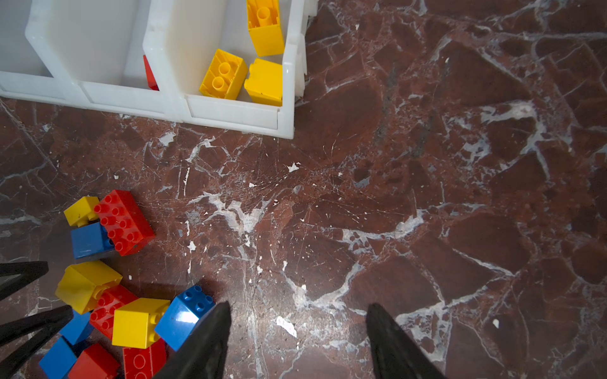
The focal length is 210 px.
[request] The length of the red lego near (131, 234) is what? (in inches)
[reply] 2.7
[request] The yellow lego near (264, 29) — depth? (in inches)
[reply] 8.2
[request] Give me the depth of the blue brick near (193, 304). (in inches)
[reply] 8.4
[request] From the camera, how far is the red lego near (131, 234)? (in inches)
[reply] 9.1
